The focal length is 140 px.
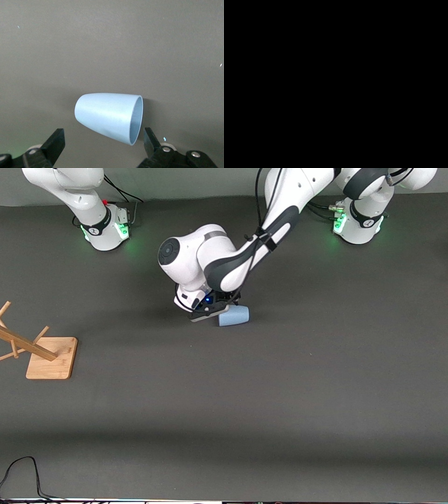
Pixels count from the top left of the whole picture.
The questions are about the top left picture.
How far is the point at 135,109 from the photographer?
23.9 centimetres

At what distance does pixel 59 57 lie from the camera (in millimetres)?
300

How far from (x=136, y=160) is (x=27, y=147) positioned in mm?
298

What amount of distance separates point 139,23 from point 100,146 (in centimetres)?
25.5

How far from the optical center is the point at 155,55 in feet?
0.762

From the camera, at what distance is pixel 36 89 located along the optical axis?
334 mm

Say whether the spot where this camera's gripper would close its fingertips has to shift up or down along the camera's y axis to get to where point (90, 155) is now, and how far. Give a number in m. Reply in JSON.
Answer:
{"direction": "down", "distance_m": 0.093}

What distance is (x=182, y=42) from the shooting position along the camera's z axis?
0.709 feet

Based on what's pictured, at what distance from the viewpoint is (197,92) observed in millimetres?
216

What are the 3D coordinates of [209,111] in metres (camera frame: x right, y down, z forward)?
(0.152, 0.042, 0.213)

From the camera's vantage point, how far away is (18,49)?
1.120 feet

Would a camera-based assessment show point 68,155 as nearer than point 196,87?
No

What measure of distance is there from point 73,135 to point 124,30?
0.813ft

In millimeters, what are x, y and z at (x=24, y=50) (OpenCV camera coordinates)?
(-220, -88, 334)

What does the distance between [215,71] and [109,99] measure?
16.7cm

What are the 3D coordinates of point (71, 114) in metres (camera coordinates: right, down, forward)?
(-0.092, 0.065, 0.304)

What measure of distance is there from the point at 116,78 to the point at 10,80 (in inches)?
11.93

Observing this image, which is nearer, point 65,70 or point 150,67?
point 150,67

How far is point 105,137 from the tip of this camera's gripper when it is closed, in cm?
12.5

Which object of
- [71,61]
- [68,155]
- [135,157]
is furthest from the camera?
[68,155]

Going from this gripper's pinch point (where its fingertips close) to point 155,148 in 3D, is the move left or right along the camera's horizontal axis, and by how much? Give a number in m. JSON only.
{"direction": "right", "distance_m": 0.046}

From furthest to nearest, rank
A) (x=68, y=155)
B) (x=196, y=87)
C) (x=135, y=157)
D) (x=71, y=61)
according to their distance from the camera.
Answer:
(x=68, y=155)
(x=71, y=61)
(x=135, y=157)
(x=196, y=87)

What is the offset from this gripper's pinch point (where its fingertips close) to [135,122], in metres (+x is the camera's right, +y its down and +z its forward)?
(0.050, 0.003, 0.073)

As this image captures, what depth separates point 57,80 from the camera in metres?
0.309

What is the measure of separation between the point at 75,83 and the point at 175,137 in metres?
0.219

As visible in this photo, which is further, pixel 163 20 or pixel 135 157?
pixel 135 157

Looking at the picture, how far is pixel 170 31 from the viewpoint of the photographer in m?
0.220
